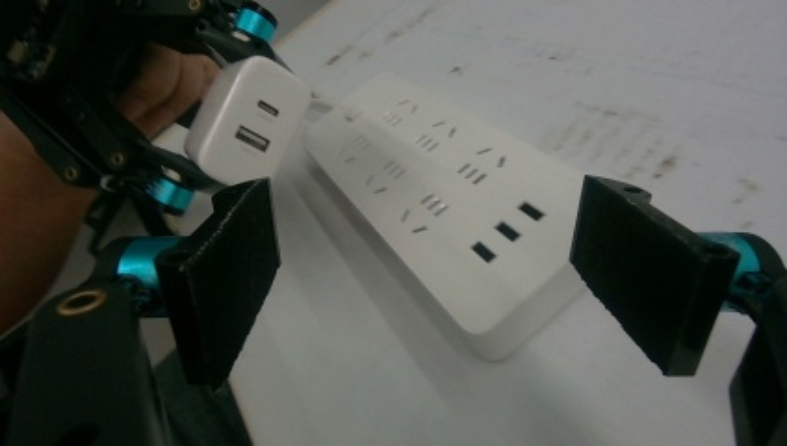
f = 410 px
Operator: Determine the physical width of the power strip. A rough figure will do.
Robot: About 85mm
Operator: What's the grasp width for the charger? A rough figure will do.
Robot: About 36mm
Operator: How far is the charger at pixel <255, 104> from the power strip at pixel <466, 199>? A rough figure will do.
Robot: About 105mm
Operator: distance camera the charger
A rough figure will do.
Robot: About 143mm
